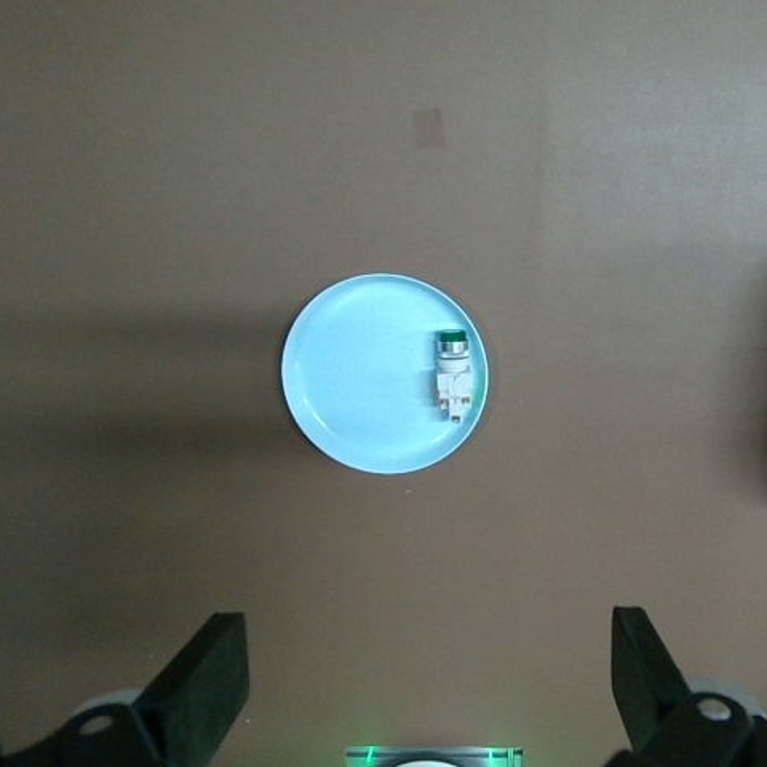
fingertips to the light blue plate at (358, 355) under 20 cm?
[A] No
[B] Yes
A
